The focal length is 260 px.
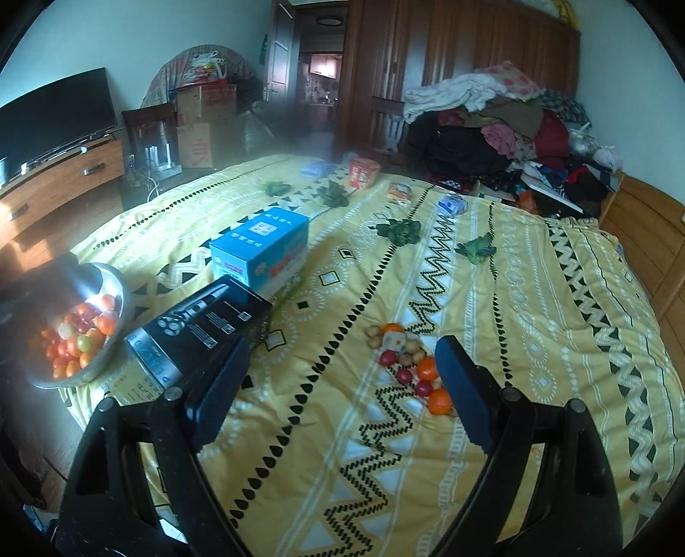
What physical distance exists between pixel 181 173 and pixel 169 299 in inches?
54.87

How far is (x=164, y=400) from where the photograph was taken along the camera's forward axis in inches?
2.52

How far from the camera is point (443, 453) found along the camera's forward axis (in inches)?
10.66

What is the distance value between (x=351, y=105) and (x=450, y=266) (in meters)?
1.731

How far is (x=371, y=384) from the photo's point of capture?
359 millimetres

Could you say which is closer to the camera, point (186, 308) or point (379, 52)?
point (186, 308)

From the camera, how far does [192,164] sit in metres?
1.489

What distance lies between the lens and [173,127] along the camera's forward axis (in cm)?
138.1

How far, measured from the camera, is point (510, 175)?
3.826 feet

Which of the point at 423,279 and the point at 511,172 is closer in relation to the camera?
the point at 423,279

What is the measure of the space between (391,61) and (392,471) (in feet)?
7.266

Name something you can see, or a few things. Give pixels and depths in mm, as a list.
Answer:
- blue box [261, 244]: 368 mm
- steel bowl [114, 279]: 347 mm
- bed [535, 300]: 552 mm
- black box [201, 330]: 272 mm

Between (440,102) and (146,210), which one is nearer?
(146,210)

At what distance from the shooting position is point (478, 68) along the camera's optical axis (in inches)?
48.61

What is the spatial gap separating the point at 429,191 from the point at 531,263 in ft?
1.856

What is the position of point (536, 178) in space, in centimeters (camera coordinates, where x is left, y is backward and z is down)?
(-110.8, -108.5, -52.3)

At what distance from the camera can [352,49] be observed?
149.7 centimetres

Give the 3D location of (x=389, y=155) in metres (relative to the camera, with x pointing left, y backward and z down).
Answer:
(-0.392, -1.803, -0.868)
